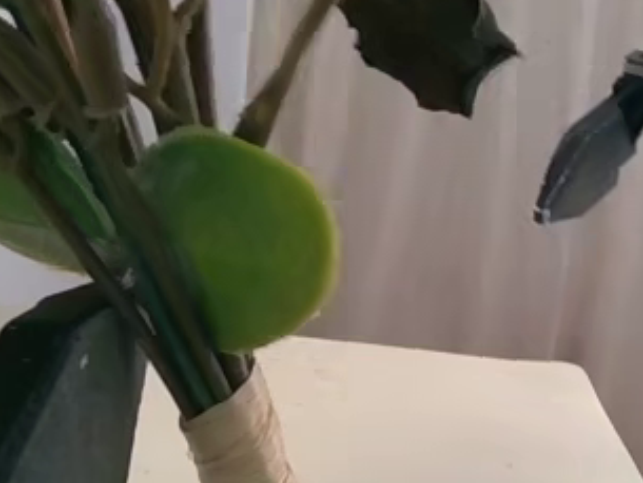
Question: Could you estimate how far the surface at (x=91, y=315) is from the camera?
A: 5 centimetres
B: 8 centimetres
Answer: B

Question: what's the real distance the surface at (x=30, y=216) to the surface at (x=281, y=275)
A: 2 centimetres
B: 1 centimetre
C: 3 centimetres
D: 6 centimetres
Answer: C

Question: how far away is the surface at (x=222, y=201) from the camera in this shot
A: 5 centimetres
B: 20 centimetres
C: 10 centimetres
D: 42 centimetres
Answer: C

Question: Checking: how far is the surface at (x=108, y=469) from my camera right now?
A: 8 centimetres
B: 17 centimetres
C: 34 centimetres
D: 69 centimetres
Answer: A

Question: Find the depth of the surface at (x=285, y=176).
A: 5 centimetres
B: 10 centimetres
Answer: B

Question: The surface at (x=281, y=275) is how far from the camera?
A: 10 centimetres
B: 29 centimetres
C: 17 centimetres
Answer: A

